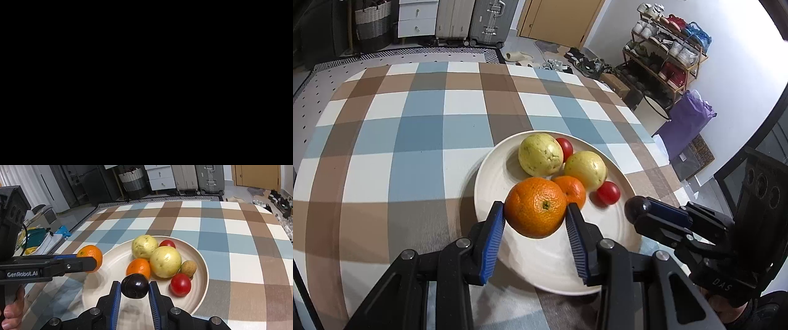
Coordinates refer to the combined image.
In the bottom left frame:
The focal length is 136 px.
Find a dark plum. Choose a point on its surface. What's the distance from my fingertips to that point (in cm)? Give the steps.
Where the fingertips would meet: pixel (135, 289), depth: about 12.9 cm
Dark plum: pixel (134, 286), depth: about 12.0 cm
Forward = object depth - fingertip depth = 12.0 - 12.9 = -0.9 cm
Right of the fingertips: about -0.1 cm
Down from the fingertips: about -0.6 cm
Total distance = sqrt(forward^2 + right^2 + down^2) = sqrt((-0.9)^2 + (-0.1)^2 + (-0.6)^2) = 1.1 cm
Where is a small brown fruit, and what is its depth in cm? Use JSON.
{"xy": [188, 267], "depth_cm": 19.2}
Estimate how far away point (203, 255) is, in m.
0.233
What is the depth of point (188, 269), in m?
0.191
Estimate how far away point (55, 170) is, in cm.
232.5
